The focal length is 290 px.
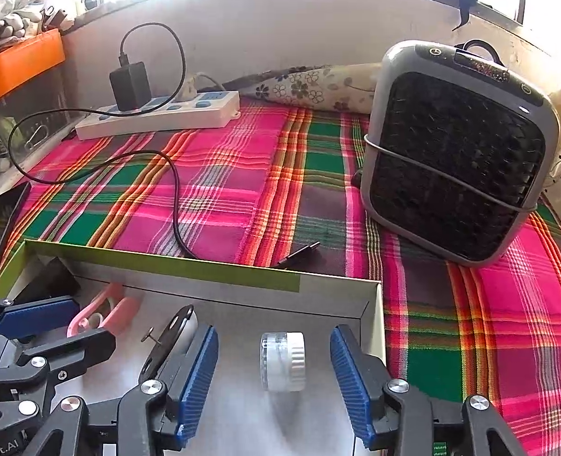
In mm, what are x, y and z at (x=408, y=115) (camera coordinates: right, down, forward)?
(71, -64, 139)

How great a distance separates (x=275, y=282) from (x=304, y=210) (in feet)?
0.301

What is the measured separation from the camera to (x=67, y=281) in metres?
0.144

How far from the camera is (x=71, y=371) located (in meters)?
0.088

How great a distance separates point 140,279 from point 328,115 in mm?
309

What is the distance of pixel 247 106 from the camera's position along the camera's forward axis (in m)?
0.377

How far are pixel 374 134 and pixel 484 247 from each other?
0.324 feet

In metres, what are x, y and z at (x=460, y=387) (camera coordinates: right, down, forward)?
(0.100, 0.083, 0.114)

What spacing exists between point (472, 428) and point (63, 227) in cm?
30.2

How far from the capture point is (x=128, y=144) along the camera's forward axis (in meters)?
0.316

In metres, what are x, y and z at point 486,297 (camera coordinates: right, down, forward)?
(0.143, 0.043, 0.155)

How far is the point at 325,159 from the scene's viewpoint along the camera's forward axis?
10.65 inches

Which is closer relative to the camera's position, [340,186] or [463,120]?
[463,120]

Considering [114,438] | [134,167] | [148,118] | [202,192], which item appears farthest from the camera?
[148,118]

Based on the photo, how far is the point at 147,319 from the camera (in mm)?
145

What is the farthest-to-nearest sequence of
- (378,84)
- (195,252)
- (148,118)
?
(148,118) → (195,252) → (378,84)

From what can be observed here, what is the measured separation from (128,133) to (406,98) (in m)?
0.349

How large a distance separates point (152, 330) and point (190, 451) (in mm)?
70

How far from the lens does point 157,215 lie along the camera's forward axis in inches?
8.24

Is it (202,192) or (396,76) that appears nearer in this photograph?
(396,76)

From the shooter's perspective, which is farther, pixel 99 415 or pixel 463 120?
pixel 463 120

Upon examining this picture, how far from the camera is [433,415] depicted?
2.41 inches

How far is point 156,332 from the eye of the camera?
13.9cm
